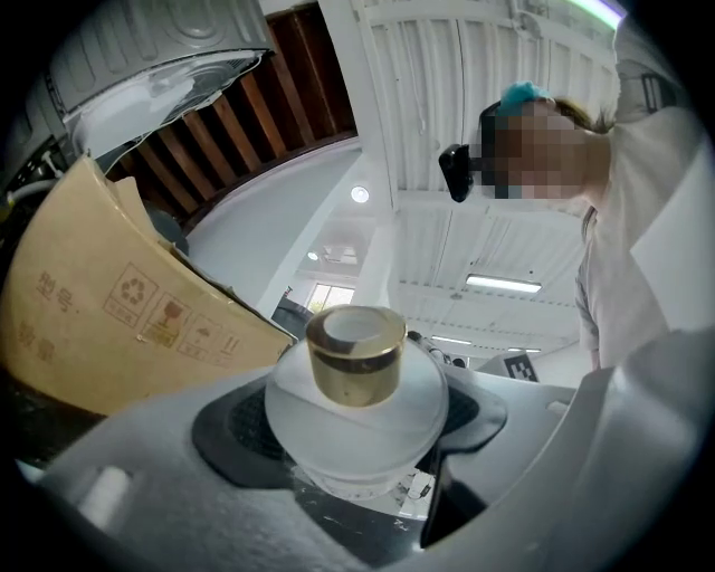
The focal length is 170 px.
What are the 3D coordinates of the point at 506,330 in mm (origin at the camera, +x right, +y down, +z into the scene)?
(4325, 1317, 3834)

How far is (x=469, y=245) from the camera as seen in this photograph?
2.110 m

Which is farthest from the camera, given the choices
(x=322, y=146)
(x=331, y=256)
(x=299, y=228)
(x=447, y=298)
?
(x=331, y=256)

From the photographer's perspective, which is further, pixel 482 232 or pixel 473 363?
pixel 473 363

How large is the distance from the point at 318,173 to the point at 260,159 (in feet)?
2.344

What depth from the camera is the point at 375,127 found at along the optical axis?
3.574 feet

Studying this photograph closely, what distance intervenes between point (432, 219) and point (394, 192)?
70.0 centimetres

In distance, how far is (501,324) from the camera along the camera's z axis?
145.77 inches

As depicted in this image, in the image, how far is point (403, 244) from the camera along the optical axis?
253.0cm

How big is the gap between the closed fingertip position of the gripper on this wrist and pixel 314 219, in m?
0.856

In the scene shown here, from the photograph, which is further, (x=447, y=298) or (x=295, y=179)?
(x=447, y=298)

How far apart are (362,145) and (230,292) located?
5.333 ft

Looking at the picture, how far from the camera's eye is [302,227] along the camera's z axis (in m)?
0.788

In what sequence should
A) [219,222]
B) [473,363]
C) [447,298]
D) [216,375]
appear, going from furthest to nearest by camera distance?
[473,363] > [447,298] > [219,222] > [216,375]

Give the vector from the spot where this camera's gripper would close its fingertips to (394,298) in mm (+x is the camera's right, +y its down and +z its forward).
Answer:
(867, 273, 3660)

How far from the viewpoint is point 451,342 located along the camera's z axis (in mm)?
4843

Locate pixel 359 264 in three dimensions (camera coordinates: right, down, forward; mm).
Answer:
(115, -850, 6992)

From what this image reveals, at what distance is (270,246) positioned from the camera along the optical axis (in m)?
0.767

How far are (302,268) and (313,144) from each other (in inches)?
278.76

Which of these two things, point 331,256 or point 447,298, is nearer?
point 447,298

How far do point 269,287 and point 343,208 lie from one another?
16.714 ft

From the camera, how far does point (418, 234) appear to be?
2269 millimetres

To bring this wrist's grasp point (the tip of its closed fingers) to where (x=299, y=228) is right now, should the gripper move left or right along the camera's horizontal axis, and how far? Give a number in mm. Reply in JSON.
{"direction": "left", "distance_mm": 285}

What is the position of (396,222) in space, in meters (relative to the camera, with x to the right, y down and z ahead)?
(0.494, -0.771, 2.007)

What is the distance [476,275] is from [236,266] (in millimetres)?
2696

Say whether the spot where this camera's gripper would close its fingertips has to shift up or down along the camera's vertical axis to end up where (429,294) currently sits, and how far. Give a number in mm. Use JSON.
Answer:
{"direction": "down", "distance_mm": 147}

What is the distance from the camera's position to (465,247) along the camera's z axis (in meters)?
2.171
